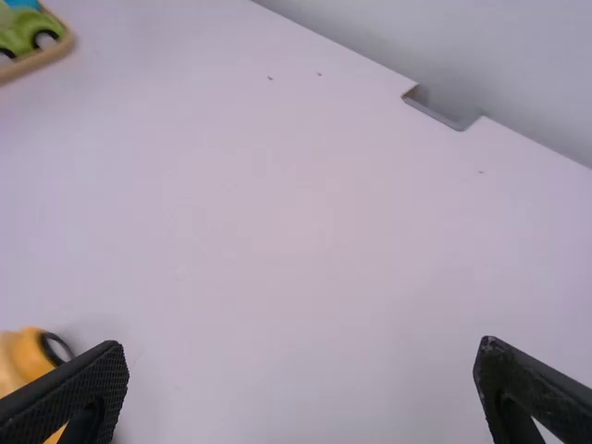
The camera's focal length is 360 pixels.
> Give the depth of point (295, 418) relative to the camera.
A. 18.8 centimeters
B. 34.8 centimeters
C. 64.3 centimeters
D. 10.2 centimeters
A
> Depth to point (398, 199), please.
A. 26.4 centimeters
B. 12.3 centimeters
A
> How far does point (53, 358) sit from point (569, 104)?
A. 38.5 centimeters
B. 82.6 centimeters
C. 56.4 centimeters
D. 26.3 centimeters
A
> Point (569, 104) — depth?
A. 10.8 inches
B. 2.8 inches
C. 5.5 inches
A
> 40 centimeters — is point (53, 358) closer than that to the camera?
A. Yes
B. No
A
